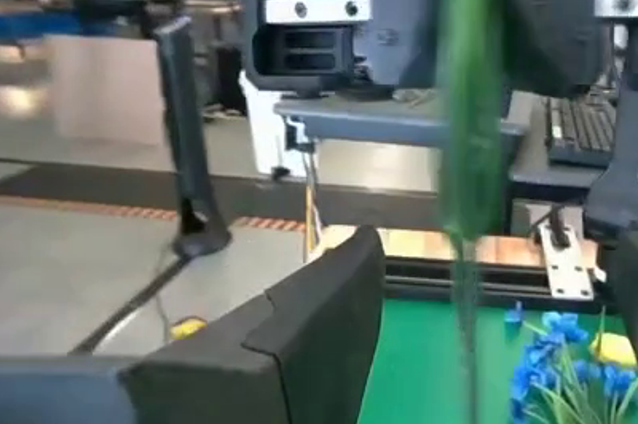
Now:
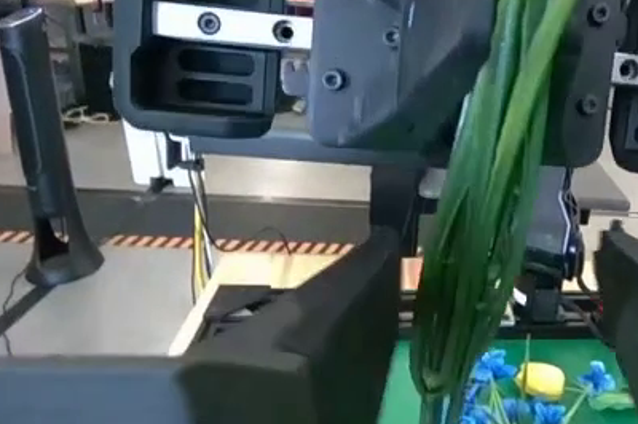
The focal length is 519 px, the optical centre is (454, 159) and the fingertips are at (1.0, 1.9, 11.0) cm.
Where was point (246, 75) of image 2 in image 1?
[330, 47]
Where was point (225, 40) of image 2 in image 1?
[312, 21]
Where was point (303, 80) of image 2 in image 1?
[366, 42]
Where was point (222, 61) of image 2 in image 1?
[313, 39]
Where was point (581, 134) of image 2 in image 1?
[579, 60]
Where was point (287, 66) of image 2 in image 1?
[357, 35]
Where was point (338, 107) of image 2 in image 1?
[390, 57]
